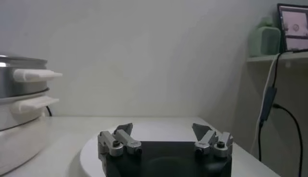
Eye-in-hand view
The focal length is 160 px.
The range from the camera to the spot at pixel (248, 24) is 71.3 centimeters.
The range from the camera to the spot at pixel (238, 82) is 74.8 centimeters.
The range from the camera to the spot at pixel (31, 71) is 30.3 centimeters.
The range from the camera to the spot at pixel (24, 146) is 32.5 centimeters.
